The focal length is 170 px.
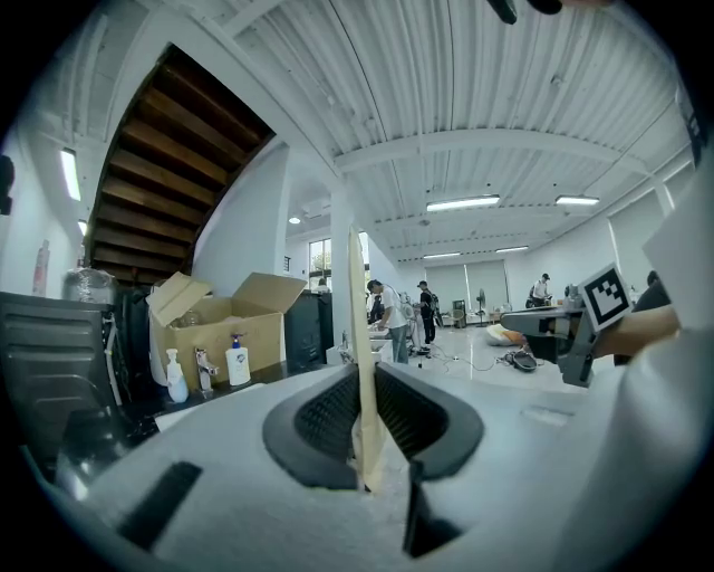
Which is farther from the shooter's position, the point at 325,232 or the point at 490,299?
the point at 325,232

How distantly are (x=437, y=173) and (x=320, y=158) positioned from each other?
1603mm

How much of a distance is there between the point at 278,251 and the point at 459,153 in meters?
2.316

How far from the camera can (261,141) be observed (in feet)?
3.834

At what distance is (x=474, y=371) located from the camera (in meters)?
2.117

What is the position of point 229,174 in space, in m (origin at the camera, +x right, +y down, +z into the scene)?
(-1.350, -1.110, 1.279)

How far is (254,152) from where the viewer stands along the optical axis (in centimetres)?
121.6

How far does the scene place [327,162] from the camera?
152.9 centimetres

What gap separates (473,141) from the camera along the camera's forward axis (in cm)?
122.9

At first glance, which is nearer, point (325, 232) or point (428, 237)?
point (428, 237)

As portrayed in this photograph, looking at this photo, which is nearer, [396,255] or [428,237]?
[428,237]

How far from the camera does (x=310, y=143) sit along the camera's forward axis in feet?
4.143

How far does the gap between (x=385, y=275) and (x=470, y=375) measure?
147.82 inches

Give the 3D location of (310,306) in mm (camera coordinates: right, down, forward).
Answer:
(-504, 229, 1620)

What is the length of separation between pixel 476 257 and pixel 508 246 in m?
1.022

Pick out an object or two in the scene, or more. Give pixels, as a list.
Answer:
- packet (358,348)

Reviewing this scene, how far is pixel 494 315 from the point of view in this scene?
4.638 m

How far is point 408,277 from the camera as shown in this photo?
528.5cm
